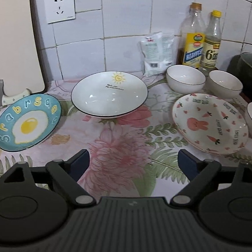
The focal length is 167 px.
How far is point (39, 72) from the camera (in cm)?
42.8
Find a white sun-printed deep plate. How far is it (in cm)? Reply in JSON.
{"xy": [109, 94], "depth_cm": 46.3}
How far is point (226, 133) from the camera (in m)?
0.355
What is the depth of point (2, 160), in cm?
28.8
